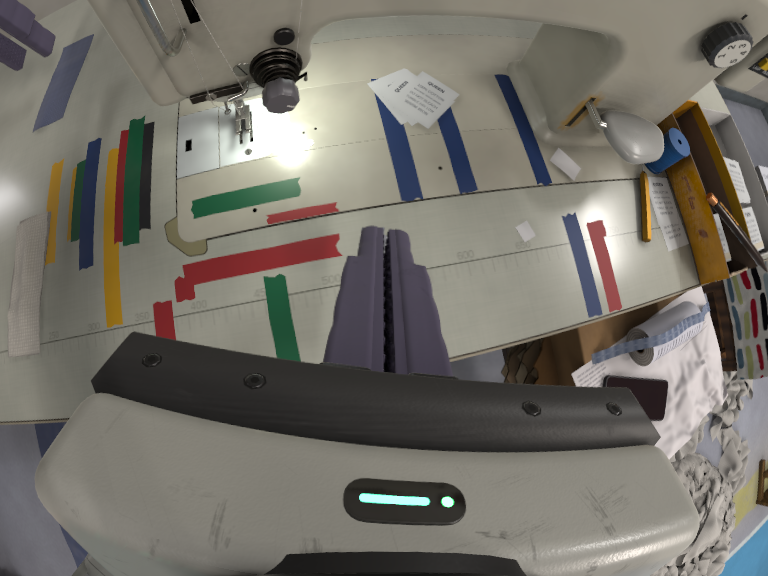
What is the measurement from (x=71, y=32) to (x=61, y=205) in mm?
277

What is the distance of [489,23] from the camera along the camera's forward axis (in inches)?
12.82

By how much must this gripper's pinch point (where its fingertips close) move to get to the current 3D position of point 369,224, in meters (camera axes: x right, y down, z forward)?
(-0.010, -0.024, 0.066)

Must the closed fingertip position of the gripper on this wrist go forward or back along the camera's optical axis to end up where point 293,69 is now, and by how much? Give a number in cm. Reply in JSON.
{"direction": "back", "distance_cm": 4.8}

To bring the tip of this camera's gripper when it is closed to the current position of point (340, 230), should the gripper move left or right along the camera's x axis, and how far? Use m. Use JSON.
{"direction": "left", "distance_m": 0.031}

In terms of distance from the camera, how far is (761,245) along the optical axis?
0.281 m

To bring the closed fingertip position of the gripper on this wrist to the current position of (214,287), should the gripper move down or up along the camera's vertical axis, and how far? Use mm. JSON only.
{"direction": "down", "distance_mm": 22}

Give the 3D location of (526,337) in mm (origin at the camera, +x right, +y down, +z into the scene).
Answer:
(108, 37, 269)

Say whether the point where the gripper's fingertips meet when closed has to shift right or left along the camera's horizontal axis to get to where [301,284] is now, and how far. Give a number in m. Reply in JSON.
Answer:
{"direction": "left", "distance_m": 0.057}

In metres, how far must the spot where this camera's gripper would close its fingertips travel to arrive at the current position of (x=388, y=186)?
0.090

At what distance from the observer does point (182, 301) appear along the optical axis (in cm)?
25.0

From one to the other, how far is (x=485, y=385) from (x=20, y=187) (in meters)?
0.447

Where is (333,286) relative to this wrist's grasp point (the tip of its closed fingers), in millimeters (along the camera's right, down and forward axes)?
(-35, 21, 55)

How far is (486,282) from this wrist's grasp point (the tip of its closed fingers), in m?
0.103

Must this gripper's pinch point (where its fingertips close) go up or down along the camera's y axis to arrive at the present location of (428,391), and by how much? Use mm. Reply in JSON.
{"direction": "down", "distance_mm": 44}

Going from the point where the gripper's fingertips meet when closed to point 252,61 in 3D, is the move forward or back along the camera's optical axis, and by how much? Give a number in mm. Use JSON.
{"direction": "back", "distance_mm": 53}

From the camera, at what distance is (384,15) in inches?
5.75

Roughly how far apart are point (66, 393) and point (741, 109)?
3.128 m

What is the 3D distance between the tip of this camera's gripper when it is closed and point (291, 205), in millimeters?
99

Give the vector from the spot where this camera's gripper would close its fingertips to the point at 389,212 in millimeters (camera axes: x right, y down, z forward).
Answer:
(5, -34, 69)
